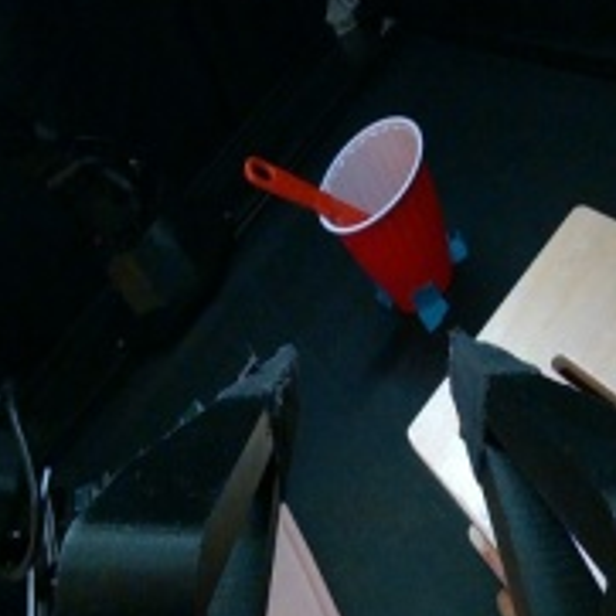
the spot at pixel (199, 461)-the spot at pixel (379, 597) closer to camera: the spot at pixel (199, 461)
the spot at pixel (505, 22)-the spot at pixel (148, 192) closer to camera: the spot at pixel (505, 22)
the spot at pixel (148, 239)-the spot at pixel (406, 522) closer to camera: the spot at pixel (406, 522)
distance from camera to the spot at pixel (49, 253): 0.806m
